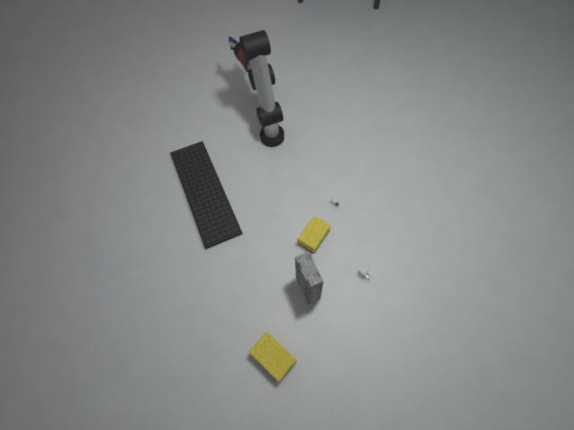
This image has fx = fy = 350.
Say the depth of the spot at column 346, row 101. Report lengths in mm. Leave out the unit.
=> 1427
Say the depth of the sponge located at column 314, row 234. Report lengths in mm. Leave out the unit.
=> 1100
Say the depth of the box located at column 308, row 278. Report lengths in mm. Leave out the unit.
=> 896
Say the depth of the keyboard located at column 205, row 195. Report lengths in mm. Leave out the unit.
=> 1217
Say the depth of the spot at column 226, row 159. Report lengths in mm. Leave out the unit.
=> 1307
